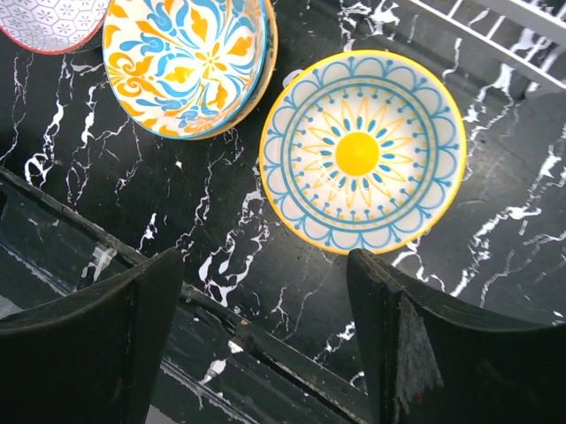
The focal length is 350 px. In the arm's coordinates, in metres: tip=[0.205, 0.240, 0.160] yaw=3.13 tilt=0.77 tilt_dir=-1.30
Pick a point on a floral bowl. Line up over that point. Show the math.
Floral bowl: at (363, 154)
Spot straight below the gripper: (299, 223)
Offset right in the picture ≈ 0.037 m
Offset up in the picture ≈ 0.045 m
Picture right, in the arm's axes = (cos(yaw), sin(yaw)) = (cos(3.13), sin(3.13)) = (-1.000, 0.012)
Picture up, in the arm's axes = (-sin(yaw), cos(yaw)) = (-0.012, -1.000)
Move = offset right * picture right + offset up * picture up = 0.037 * (-1.000, 0.012) + 0.045 * (-0.012, -1.000) = (-0.038, -0.045) m
Target = tip + move = (0.205, 0.240) + (-0.038, -0.045) = (0.167, 0.195) m
Distance to move = sqrt((-0.038)^2 + (-0.045)^2) = 0.059 m
Lined up before moving (within 0.02 m)? 0.059 >= 0.02, so no
